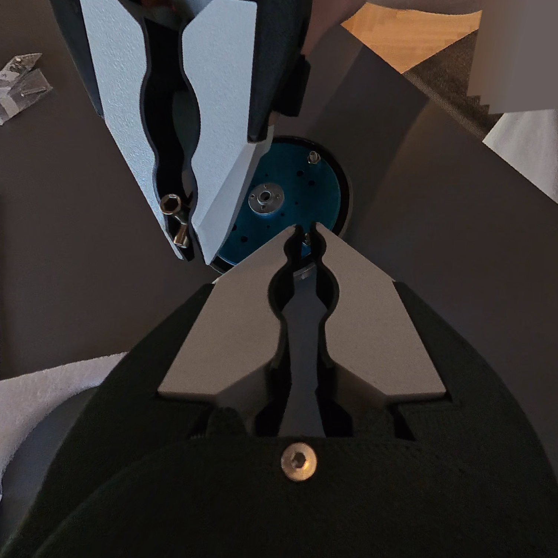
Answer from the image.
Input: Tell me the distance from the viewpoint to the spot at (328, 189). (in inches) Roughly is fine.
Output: 6 in
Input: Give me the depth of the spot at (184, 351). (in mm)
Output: 79 mm
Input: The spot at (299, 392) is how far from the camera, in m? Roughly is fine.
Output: 0.16 m
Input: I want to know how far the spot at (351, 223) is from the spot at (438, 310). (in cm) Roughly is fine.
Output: 7 cm
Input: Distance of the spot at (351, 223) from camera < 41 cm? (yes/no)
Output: yes
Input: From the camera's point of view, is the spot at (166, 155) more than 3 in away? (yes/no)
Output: yes
